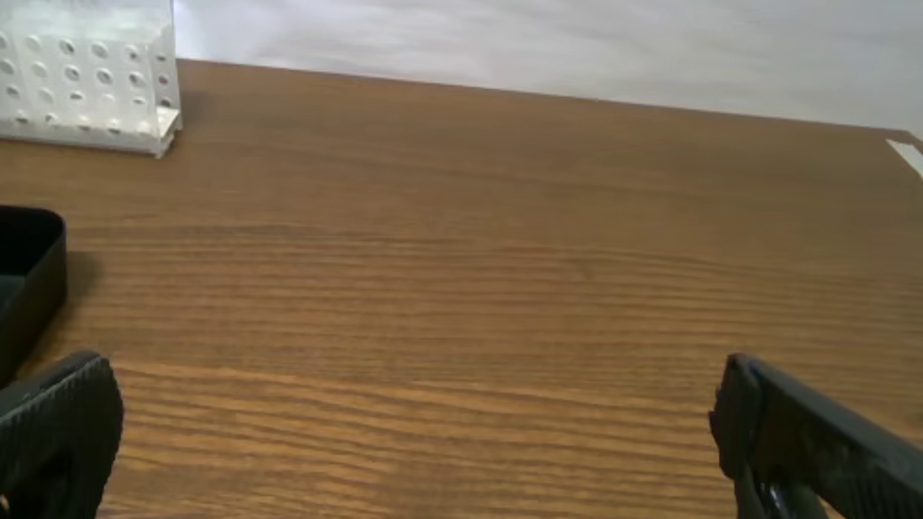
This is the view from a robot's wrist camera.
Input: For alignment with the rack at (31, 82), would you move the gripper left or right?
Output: left
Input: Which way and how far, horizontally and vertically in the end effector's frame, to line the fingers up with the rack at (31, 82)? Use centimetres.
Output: left 27.4, down 5.6
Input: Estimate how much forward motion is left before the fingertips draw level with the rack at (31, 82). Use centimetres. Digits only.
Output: 33.9
